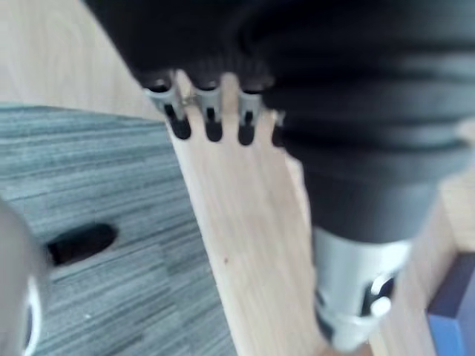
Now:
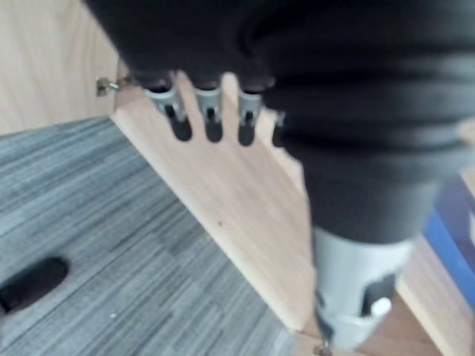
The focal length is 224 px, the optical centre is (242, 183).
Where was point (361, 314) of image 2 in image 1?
on the gripper
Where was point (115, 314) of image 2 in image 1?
[90, 316]
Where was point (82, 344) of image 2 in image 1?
[47, 335]
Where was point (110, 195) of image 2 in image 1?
[136, 194]
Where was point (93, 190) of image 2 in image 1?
[123, 184]
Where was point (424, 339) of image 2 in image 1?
out of view
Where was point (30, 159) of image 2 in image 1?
[81, 136]
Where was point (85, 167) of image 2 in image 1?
[125, 160]
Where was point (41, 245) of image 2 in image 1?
[54, 219]
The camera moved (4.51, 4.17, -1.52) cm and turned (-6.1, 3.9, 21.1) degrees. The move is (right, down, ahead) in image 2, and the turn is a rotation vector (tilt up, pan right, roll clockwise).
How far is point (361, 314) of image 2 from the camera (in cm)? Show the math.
Same point in image 1: it moves with the camera, so can't triangulate
Depth ≈ 7.6 cm
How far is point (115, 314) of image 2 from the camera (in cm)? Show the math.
Same point in image 1: (90, 316)
Lens distortion: small
Corrected for the turn = (90, 316) rotated by (6.1, -3.9, -21.1) degrees = (132, 337)
Shift in y = 337 - 314 = 23 px
Pixels from centre = 337 - 183 = 154 px
Depth = (focal length · move down - pixels from centre · move ahead) / shift = (224 · 4.17 - 154 · (-1.52)) / 23 = (934.08 - (-234.08)) / 23 = 1168.16 / 23 = 50.8 cm
